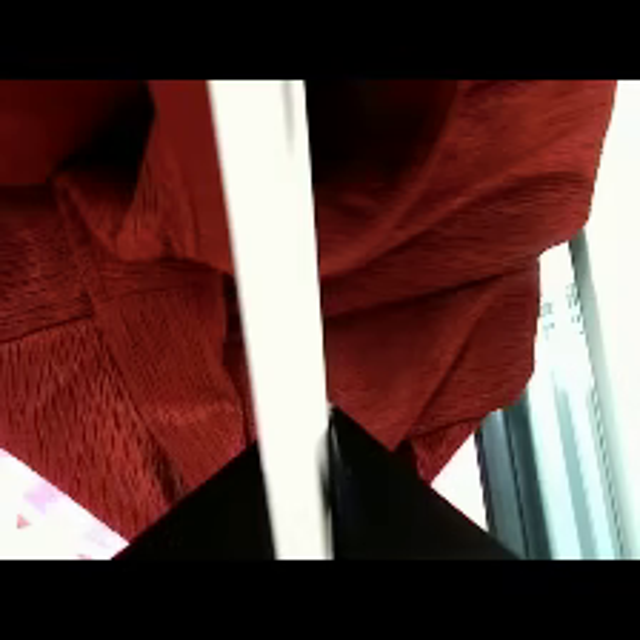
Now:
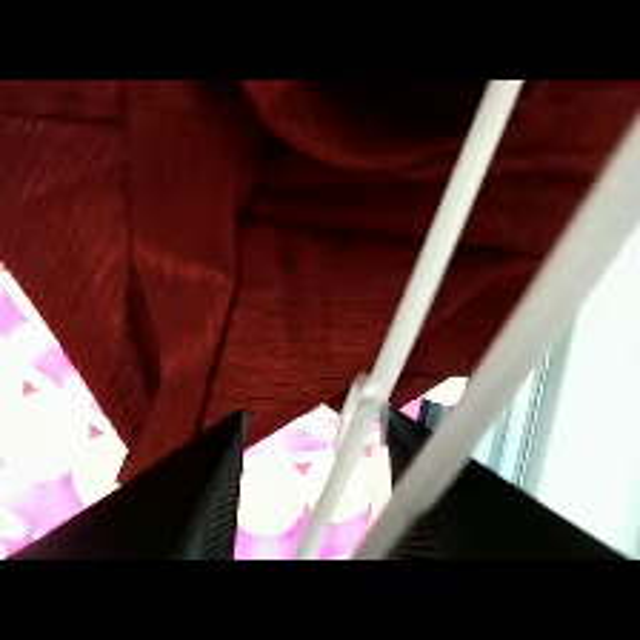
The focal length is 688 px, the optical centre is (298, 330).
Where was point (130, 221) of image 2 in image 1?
[127, 393]
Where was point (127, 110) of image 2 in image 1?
[90, 300]
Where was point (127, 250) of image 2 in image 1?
[134, 419]
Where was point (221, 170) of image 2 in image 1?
[188, 316]
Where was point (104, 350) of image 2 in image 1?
[145, 516]
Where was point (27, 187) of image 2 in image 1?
[30, 400]
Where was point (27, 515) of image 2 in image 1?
out of view
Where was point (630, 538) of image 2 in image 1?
out of view
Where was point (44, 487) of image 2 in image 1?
out of view
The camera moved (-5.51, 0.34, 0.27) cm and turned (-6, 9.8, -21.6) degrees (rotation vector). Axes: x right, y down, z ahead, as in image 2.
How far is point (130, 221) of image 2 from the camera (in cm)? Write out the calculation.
Match in image 1: (127, 393)
Lens distortion: small
With the camera's turn undone = (127, 393) rotated by (6, -9.8, 21.6) degrees = (-1, 230)
Shift in x = -1 - 130 = -131 px
Pixels from centre = -1 - 298 = -299 px
Depth = (focal length × move right - pixels from centre × move ahead) / shift = (688 × (-5.51) - (-299) × 0.27) / (-131) = (-3790.88 - (-80.73)) / (-131) = -3710.15 / (-131) = 28.3 cm
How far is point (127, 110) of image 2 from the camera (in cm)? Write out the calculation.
Match in image 1: (90, 300)
Lens distortion: small
With the camera's turn undone = (90, 300) rotated by (6, -9.8, 21.6) degrees = (-6, 120)
Shift in x = -6 - 127 = -133 px
Pixels from centre = -6 - 298 = -304 px
Depth = (focal length × move right - pixels from centre × move ahead) / shift = (688 × (-5.51) - (-304) × 0.27) / (-133) = (-3790.88 - (-82.08)) / (-133) = -3708.8 / (-133) = 27.9 cm
